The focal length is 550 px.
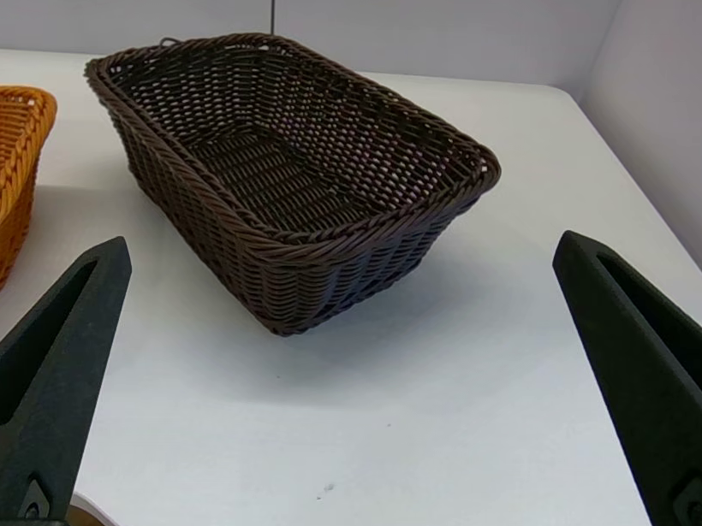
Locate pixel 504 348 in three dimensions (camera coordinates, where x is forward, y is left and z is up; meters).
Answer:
(0.364, -0.097, -0.055)

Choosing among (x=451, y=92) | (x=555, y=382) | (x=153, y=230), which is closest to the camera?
(x=555, y=382)

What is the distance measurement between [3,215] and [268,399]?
0.188 m

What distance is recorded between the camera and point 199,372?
31.8cm

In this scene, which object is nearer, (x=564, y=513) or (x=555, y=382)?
(x=564, y=513)

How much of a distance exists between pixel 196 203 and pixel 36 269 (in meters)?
0.139

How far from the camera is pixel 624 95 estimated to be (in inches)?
25.80

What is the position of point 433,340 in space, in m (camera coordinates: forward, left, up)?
(0.362, -0.052, -0.050)

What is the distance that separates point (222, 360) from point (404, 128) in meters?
0.219

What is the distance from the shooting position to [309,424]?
0.301 metres

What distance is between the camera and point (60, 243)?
39.4 centimetres

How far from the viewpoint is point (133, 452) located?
0.273 metres

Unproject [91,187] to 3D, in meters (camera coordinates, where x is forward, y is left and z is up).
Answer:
(0.453, 0.223, 0.065)

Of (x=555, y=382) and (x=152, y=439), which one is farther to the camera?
(x=555, y=382)

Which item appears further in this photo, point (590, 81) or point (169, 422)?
point (590, 81)

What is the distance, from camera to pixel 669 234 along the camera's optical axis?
49.0cm

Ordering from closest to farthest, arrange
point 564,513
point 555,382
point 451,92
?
point 564,513, point 555,382, point 451,92

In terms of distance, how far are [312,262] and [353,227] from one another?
0.101 ft

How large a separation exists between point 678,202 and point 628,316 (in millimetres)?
527

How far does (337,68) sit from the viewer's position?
0.461 meters

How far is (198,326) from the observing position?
0.347 m

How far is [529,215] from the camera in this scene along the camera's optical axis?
491mm

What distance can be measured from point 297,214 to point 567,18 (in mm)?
453
